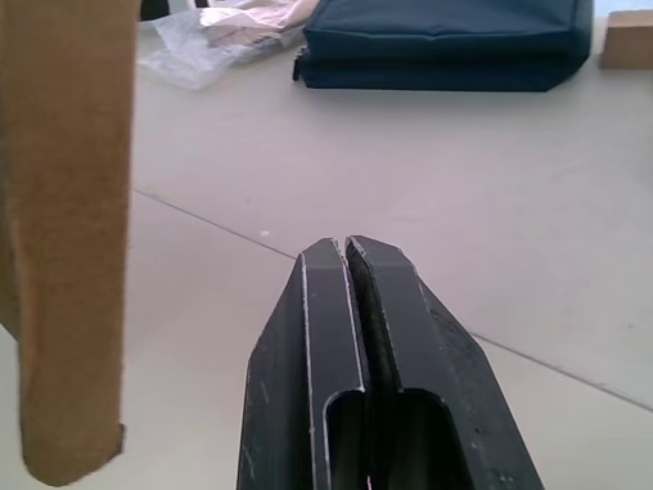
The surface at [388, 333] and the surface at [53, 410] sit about 5.4 centimeters from each other.
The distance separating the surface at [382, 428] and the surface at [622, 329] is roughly 21.4 centimeters.
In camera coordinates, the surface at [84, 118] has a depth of 6.3 centimeters.
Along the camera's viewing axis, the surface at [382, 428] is 6.3 centimeters out.
